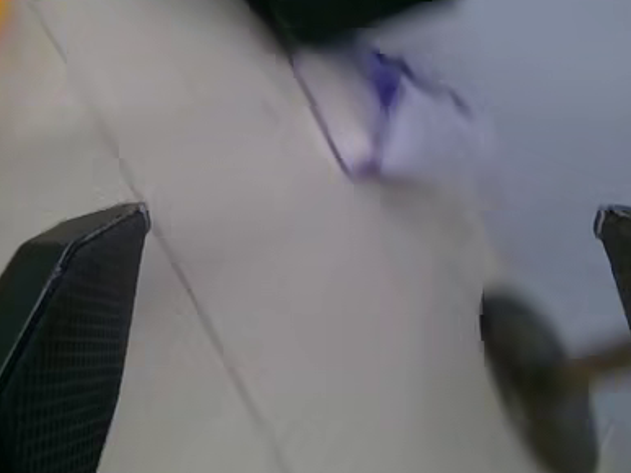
Question: The spot at pixel column 514, row 408 — depth? Tell me briefly.
Answer: Looks like 52 cm.

Question: Any idea how far the spot at pixel column 106, row 175 is from the spot at pixel column 80, row 353? Tell me briefly.
Answer: I get 22 cm.

Question: At what distance from the camera does the spot at pixel column 108, row 287 appear? Tell me briefly.
Answer: Roughly 8 cm from the viewpoint.

